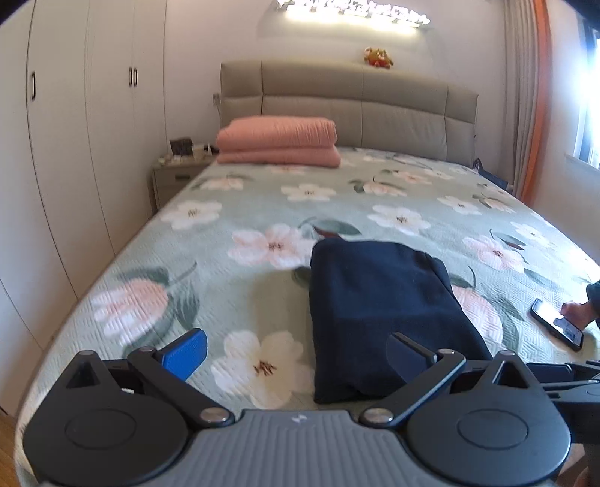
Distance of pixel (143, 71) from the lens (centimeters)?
Roughly 131.6 centimeters
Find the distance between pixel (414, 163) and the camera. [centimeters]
Roughly 157.0 centimeters
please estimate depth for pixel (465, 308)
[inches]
Roughly 18.0 inches
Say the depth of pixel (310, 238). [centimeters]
Roughly 66.7 centimeters
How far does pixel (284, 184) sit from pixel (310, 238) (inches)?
Roughly 17.5 inches
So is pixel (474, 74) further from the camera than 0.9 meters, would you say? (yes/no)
Yes
